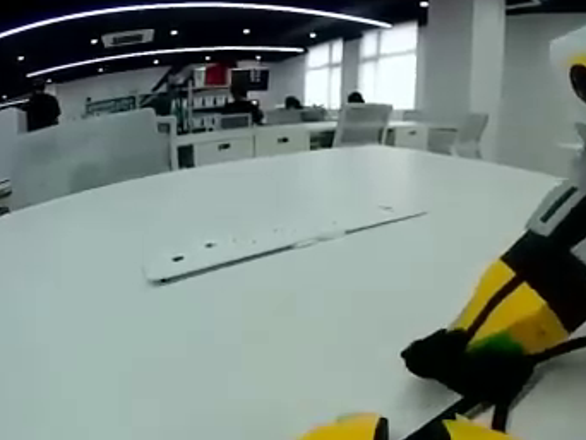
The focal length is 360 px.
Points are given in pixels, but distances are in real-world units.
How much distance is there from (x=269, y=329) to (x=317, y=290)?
0.172ft

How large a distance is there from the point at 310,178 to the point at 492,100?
4320mm

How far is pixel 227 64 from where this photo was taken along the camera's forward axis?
642.2cm

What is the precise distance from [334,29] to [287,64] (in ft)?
3.580

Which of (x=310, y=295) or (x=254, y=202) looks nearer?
(x=310, y=295)

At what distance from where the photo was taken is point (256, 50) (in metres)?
6.448

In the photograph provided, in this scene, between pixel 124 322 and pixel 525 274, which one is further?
pixel 124 322

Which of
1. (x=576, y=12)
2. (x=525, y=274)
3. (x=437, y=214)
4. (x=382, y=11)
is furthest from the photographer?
(x=382, y=11)

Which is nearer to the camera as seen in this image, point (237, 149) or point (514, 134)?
point (237, 149)

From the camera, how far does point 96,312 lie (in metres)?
0.230

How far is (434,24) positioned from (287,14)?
261.2 cm

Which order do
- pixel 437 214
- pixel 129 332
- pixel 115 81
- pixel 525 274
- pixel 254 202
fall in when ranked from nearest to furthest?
pixel 525 274
pixel 129 332
pixel 437 214
pixel 254 202
pixel 115 81

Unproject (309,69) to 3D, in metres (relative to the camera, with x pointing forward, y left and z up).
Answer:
(6.347, -0.163, 2.777)

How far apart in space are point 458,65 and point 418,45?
62.08 inches

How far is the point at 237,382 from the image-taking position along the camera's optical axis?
15.8 centimetres

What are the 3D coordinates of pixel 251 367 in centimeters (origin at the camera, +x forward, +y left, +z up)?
(16.8, 2.4, -7.1)

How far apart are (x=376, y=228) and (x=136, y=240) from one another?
0.260 meters

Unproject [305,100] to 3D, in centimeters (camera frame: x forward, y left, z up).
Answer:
(644.5, -14.7, 218.9)

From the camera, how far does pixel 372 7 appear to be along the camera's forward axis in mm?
4972

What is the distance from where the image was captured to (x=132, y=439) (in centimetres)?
12.4

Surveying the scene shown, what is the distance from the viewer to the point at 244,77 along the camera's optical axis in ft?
16.537

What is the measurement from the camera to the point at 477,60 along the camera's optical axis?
3.632 m

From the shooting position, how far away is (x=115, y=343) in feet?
0.637
